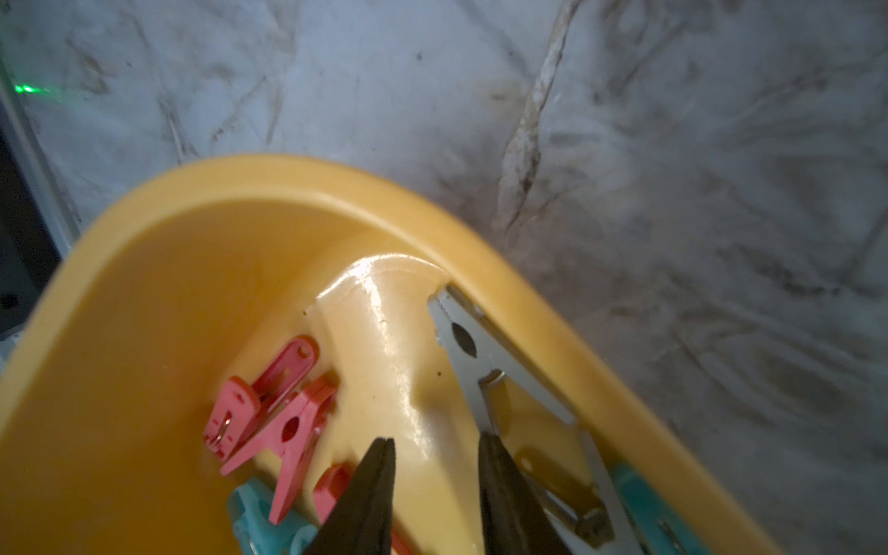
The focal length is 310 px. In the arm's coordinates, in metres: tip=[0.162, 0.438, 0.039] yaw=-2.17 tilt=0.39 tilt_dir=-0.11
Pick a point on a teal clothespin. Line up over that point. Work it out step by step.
Teal clothespin: pixel (263, 538)
Going straight down, the gripper lands at: (448, 422)
Error right in the picture ~ -0.067 m
Error up in the picture ~ -0.043 m
Picture right, in the arm's axes = (cos(yaw), sin(yaw)) = (cos(-2.17), sin(-2.17)) = (-0.564, -0.826)
Picture up, in the arm's axes = (-sin(yaw), cos(yaw)) = (0.826, -0.564)
Move = error right * picture right + error up * picture up = -0.067 * (-0.564, -0.826) + (-0.043) * (0.826, -0.564) = (0.002, 0.080) m
Goal = tip + move = (0.162, 0.438) + (0.002, 0.080) = (0.164, 0.518) m
Distance to move = sqrt(0.002**2 + 0.080**2) = 0.080 m
Lined up before moving (within 0.02 m)? 0.080 >= 0.02, so no
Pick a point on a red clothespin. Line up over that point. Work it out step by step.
Red clothespin: pixel (245, 405)
Going straight down, the gripper lands at: (448, 422)
Error right in the picture ~ -0.068 m
Error up in the picture ~ 0.007 m
Picture right, in the arm's axes = (cos(yaw), sin(yaw)) = (cos(-2.17), sin(-2.17)) = (-0.564, -0.826)
Picture up, in the arm's axes = (-sin(yaw), cos(yaw)) = (0.826, -0.564)
Move = error right * picture right + error up * picture up = -0.068 * (-0.564, -0.826) + 0.007 * (0.826, -0.564) = (0.044, 0.052) m
Goal = tip + move = (0.162, 0.438) + (0.044, 0.052) = (0.206, 0.490) m
Distance to move = sqrt(0.044**2 + 0.052**2) = 0.068 m
Lined up before moving (within 0.02 m)? 0.068 >= 0.02, so no
